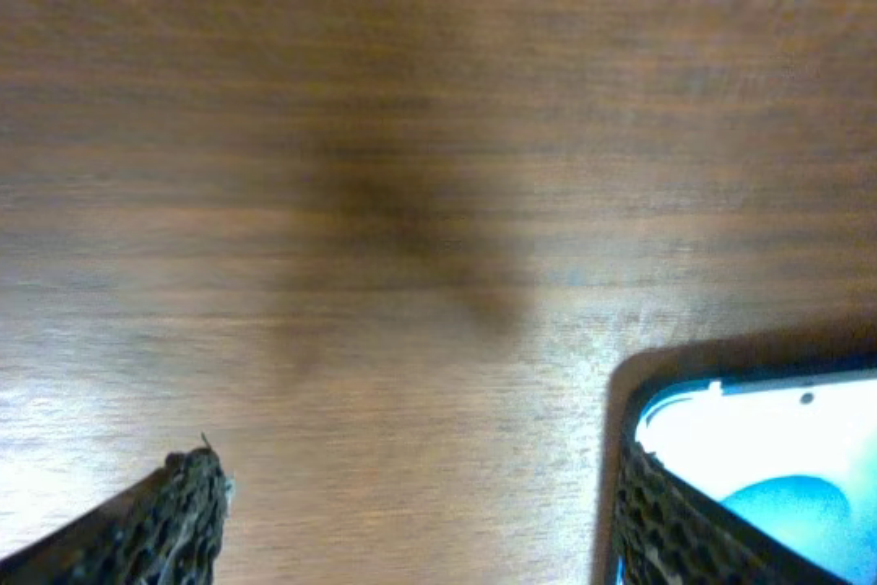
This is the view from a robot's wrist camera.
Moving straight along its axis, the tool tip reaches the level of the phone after 31 millimetres.
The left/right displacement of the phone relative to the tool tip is 94 millimetres right.
